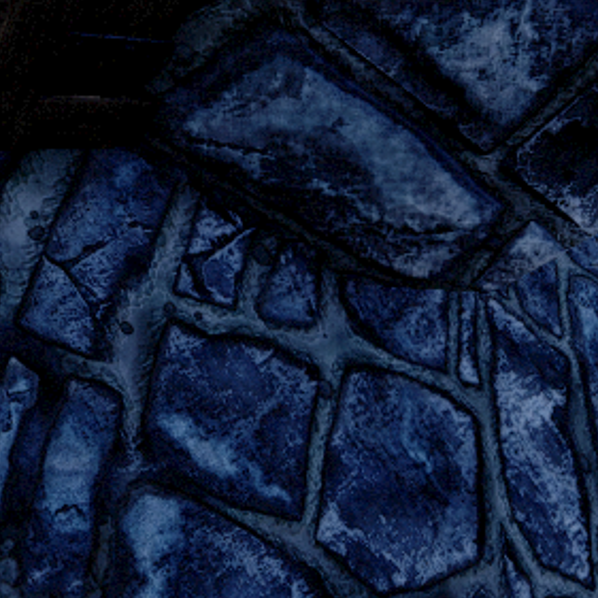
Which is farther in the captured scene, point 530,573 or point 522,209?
point 530,573

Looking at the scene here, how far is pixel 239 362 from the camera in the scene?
5.35 ft

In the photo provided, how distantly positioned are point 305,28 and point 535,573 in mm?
1548

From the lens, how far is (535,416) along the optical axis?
235 centimetres

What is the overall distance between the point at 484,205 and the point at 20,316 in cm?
113

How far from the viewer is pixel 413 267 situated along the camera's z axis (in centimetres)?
198

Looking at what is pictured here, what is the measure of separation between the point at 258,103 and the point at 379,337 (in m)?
0.76

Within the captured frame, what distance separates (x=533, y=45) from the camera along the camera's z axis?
1.50m

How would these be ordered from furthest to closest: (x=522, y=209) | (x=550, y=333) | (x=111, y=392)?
(x=550, y=333) → (x=522, y=209) → (x=111, y=392)

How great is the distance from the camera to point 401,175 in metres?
1.74

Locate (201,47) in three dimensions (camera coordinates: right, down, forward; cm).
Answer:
(-22, -51, 152)

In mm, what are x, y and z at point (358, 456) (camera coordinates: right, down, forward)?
(144, 408, 1737)

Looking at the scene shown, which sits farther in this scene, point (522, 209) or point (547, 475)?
point (547, 475)

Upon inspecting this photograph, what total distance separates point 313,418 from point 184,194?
26.0 inches

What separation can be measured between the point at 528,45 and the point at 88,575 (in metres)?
1.31

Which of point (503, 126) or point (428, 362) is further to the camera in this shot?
point (428, 362)

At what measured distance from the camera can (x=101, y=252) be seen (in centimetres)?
153

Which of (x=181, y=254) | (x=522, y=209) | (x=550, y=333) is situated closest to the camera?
(x=181, y=254)

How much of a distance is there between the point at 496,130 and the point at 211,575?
1131mm

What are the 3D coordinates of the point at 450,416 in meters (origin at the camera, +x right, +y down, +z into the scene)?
(0.43, 0.36, 2.06)

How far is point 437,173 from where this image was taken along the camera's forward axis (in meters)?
1.73

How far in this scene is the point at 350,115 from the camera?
5.34ft

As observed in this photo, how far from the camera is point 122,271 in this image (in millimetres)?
1538
